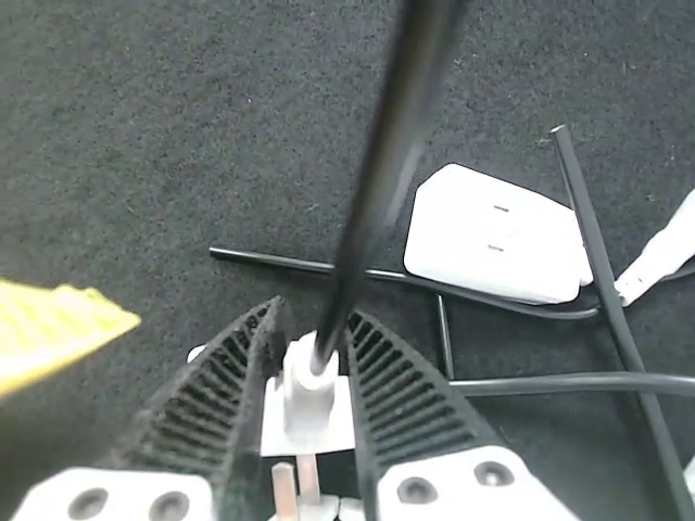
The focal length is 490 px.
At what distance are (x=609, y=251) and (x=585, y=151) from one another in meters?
0.035

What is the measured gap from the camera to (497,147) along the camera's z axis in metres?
0.168

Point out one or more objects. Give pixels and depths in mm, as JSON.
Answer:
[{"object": "white plug", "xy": [306, 394], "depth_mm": 108}]

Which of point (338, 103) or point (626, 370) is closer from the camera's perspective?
point (626, 370)

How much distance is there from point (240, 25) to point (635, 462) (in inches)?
7.59

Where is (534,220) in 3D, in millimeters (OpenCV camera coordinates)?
(56, -9, 142)

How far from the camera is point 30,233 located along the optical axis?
163 millimetres

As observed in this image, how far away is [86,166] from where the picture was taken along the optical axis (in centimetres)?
16.8

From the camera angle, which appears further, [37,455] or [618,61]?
[618,61]

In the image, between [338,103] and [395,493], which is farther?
[338,103]

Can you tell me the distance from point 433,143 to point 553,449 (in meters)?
0.103

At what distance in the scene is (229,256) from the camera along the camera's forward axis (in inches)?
6.28

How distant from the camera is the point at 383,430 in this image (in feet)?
0.287

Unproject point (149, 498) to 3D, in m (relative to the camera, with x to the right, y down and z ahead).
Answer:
(-0.026, 0.033, 0.066)

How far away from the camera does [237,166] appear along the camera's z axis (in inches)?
6.59

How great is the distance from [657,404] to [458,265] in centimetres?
7.8

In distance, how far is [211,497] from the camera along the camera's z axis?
69mm

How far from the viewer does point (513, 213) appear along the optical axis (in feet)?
0.463
